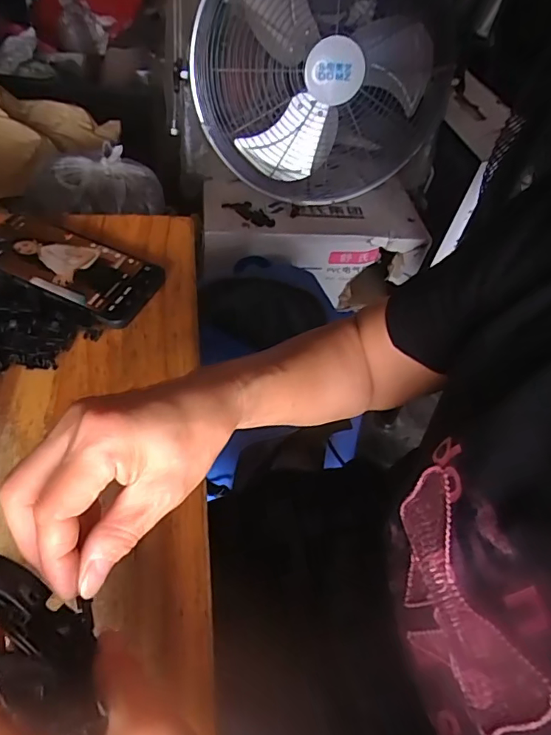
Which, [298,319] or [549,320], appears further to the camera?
[298,319]

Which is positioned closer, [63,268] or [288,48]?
[63,268]

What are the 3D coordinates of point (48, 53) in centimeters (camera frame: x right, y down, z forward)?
(-92.3, -127.7, 187.8)

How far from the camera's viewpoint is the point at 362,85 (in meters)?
0.781

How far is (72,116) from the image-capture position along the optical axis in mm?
1081

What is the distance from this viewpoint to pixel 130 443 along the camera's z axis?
21.3 centimetres

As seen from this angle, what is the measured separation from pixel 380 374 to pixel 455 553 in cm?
15.8

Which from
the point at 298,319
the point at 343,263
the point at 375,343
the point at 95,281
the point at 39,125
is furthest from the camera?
the point at 39,125

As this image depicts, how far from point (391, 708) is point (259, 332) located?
489 millimetres

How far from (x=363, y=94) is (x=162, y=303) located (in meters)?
0.595

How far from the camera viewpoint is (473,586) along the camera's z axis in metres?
0.250

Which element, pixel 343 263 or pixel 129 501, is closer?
pixel 129 501

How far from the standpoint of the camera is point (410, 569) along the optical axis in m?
0.342

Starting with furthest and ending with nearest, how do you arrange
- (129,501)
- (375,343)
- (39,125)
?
1. (39,125)
2. (375,343)
3. (129,501)

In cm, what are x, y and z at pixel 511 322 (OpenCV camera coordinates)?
(11.6, -2.3, 25.1)

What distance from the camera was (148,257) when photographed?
1.477 ft

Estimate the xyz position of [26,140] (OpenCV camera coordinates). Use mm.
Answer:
(-502, -458, 940)

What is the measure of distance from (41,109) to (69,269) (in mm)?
922

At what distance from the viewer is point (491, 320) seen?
260mm

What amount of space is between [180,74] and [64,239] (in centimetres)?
51.9

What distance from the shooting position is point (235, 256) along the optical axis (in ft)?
2.961

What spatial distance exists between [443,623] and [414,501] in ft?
0.199

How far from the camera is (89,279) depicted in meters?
0.418
